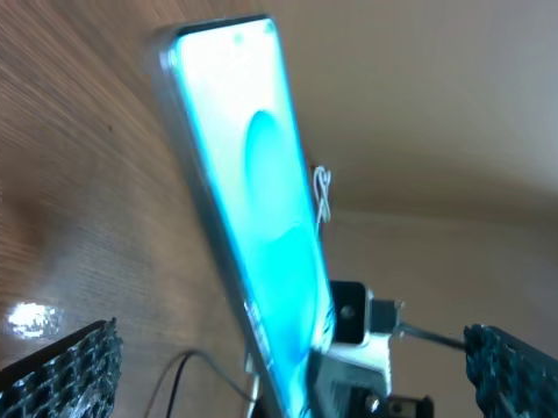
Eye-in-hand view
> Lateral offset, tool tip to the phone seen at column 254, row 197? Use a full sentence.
For the fingers to line up with the phone seen at column 254, row 197, the hand should shift 1.4 centimeters to the left.
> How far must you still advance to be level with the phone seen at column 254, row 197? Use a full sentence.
Ignoring sideways offset, the phone seen at column 254, row 197 is ahead of the fingertips along the gripper's axis by 3.6 centimeters.
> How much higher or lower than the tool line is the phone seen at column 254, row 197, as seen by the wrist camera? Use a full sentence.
The tool-frame vertical offset from the gripper line to the phone seen at column 254, row 197 comes out to 2.4 centimeters up.
